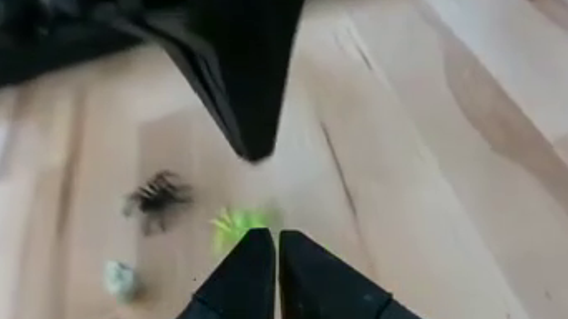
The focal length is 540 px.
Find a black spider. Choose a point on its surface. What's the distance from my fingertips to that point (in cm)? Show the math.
Where the fingertips would meet: at (277, 253), depth ≈ 11.0 cm
Black spider: at (161, 195), depth ≈ 25.2 cm
Ahead = object depth - fingertip depth = 25.2 - 11.0 = 14.2 cm
Right of the fingertips ≈ -4.1 cm
Down from the fingertips ≈ -0.2 cm
Distance = √(ahead² + right² + down²) = √(14.2² + (-4.1)² + (-0.2)²) = 14.8 cm
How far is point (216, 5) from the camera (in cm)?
17.3
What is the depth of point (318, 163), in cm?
24.2
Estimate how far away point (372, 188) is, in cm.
22.4
